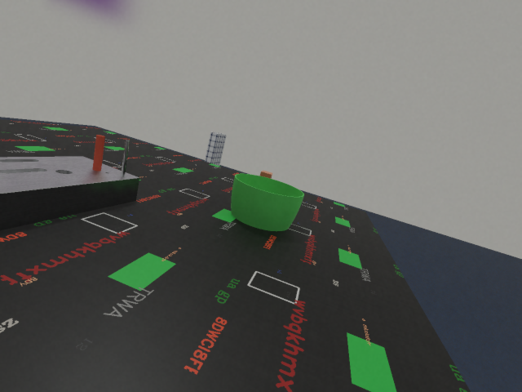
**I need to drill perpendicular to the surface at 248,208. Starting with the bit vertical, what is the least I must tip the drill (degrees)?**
81 degrees.

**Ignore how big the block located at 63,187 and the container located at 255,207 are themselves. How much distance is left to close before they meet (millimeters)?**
156 millimetres.

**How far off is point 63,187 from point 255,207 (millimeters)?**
261 millimetres.

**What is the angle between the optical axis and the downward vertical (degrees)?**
76 degrees.

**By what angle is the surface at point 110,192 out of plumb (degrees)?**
0 degrees.

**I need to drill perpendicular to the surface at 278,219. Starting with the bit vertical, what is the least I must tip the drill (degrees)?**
80 degrees.

